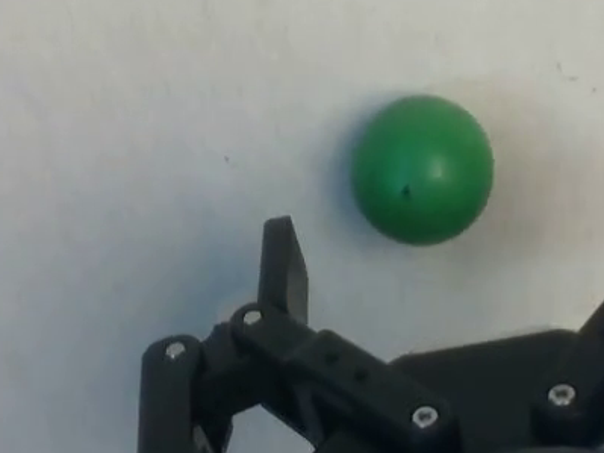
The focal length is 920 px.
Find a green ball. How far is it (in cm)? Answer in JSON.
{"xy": [424, 156], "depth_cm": 26.0}
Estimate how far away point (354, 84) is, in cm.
28.6
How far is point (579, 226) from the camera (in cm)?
31.9
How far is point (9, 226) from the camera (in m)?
0.302
